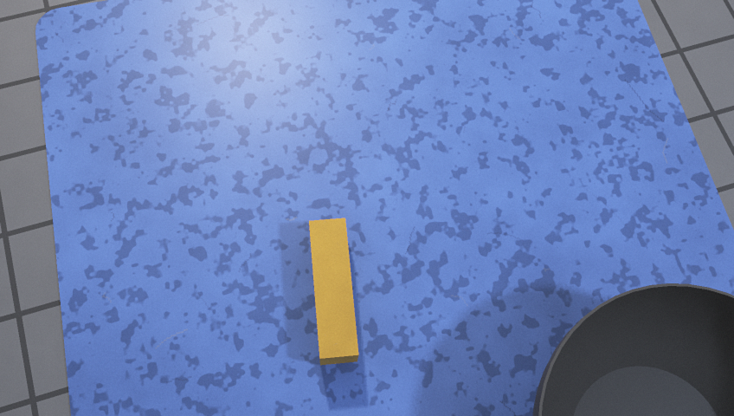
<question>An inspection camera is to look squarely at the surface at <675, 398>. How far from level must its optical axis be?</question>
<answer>90 deg</answer>
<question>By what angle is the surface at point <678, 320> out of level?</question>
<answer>58 deg</answer>
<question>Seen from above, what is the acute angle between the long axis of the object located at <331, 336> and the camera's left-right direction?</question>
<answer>84 deg</answer>
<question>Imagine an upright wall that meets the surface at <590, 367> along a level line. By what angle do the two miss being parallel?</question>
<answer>50 deg</answer>
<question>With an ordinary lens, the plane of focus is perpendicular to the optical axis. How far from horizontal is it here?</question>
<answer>21 deg</answer>
